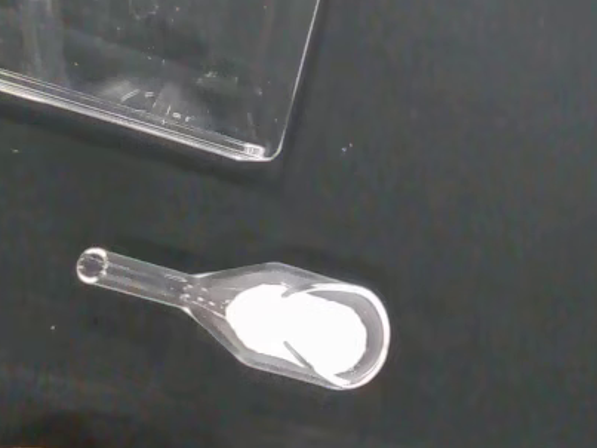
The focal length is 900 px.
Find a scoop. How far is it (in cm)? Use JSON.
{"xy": [286, 319], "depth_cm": 31.2}
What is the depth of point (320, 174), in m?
0.335
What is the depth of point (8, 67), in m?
0.310
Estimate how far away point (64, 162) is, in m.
0.309
